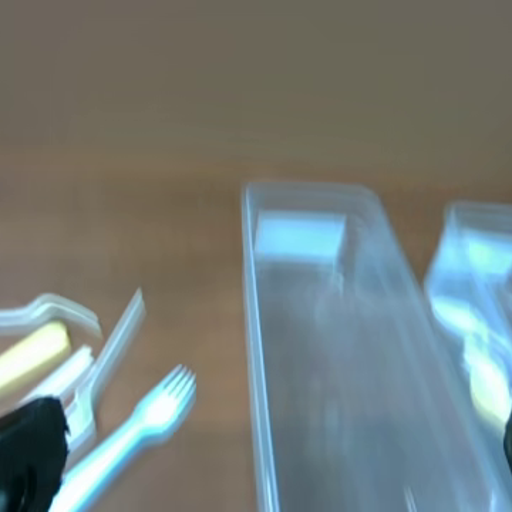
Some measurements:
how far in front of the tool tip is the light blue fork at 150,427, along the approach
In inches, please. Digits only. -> 7.4
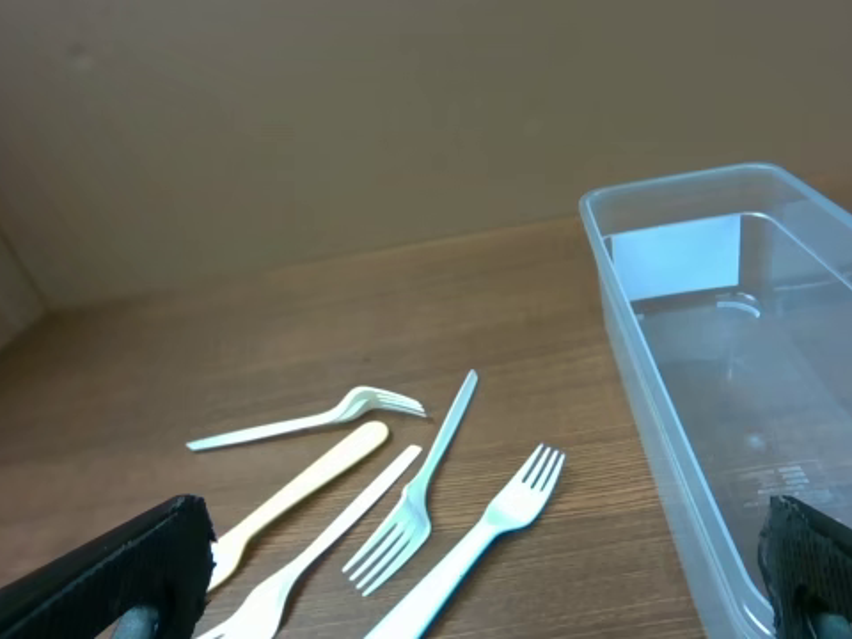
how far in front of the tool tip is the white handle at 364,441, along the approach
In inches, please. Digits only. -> 8.8
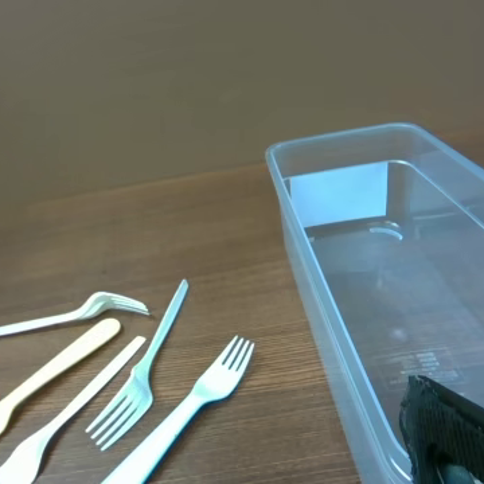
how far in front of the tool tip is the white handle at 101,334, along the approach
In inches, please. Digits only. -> 8.8
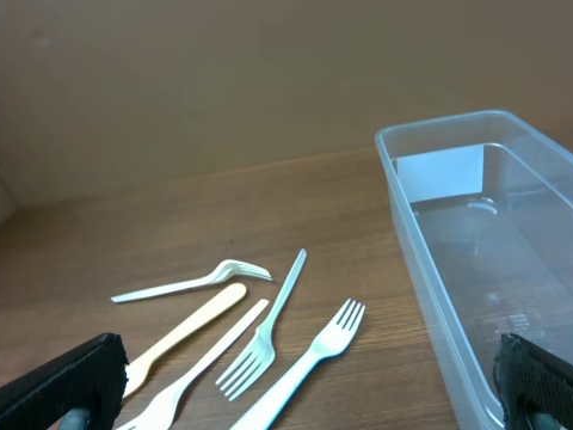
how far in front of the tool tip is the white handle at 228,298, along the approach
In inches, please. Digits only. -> 8.8
